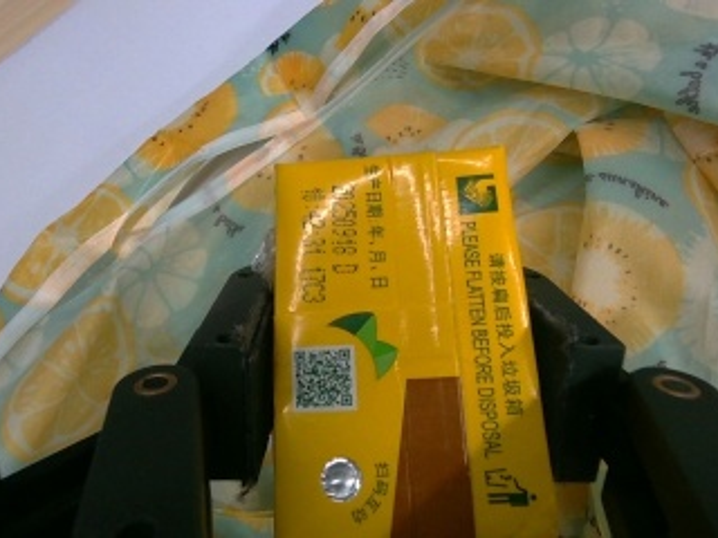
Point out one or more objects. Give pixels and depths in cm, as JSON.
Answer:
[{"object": "yellow juice box", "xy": [409, 337], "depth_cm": 6.9}]

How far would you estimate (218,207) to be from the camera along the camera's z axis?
182mm

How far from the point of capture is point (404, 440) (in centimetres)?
6.5

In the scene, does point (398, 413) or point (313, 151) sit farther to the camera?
point (313, 151)

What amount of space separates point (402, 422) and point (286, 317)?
0.072ft

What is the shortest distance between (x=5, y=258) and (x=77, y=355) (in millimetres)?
109

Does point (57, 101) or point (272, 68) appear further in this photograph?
point (57, 101)

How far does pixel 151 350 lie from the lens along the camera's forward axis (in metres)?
0.16

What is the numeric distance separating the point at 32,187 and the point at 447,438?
23.5cm

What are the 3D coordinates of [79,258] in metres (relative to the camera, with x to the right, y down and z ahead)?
(-0.098, -0.004, 0.166)

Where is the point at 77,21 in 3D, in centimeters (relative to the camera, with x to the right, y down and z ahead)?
(-14.8, -13.0, 24.9)

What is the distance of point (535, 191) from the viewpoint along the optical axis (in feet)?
0.60

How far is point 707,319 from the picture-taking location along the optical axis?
13.4 centimetres

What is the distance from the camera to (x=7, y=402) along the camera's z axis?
0.13 meters

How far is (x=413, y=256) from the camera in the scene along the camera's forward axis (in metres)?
0.07

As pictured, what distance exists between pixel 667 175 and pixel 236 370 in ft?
0.48

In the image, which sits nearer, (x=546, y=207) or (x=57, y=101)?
(x=546, y=207)

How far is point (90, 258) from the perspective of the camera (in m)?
0.17
